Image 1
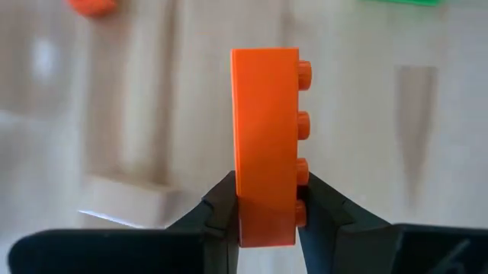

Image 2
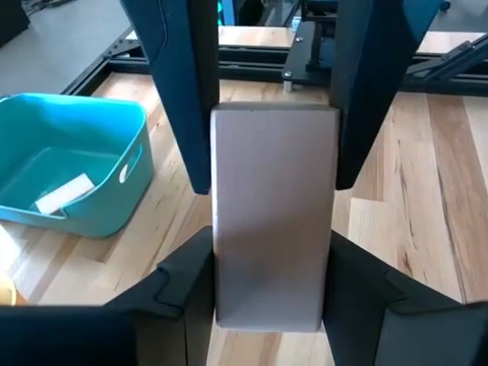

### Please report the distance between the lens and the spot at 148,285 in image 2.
That's 6.5 cm.

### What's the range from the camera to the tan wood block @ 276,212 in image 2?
The depth is 8.2 cm.

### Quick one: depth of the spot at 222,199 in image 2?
Roughly 8.2 cm.

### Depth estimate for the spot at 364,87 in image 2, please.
Roughly 7.4 cm from the viewpoint.

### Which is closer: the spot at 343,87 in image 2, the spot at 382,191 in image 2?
Pretty sure it's the spot at 343,87 in image 2.

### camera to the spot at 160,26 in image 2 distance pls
The spot at 160,26 in image 2 sits about 6.8 cm away.

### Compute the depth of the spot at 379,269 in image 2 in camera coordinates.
Its depth is about 7.5 cm.

